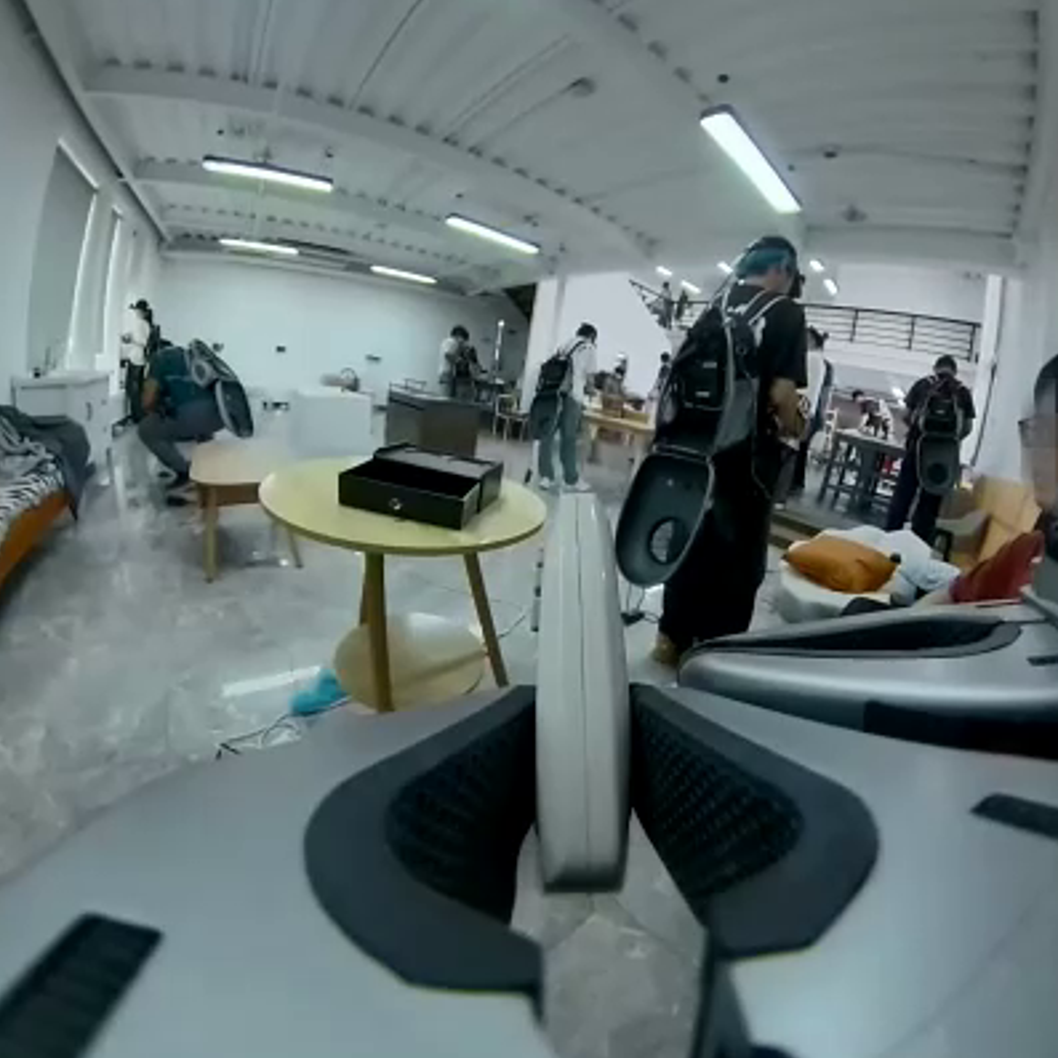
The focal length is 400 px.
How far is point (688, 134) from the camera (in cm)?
234.8
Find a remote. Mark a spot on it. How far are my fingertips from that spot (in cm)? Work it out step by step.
Where the fingertips would meet: pixel (610, 684), depth ≈ 11.0 cm
Remote: pixel (584, 672), depth ≈ 8.9 cm
Forward = object depth - fingertip depth = 8.9 - 11.0 = -2.1 cm
Right of the fingertips ≈ -0.7 cm
Down from the fingertips ≈ -1.3 cm
Distance = √(forward² + right² + down²) = √((-2.1)² + (-0.7)² + (-1.3)²) = 2.6 cm
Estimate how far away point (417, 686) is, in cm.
89.9
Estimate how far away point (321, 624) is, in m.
1.441
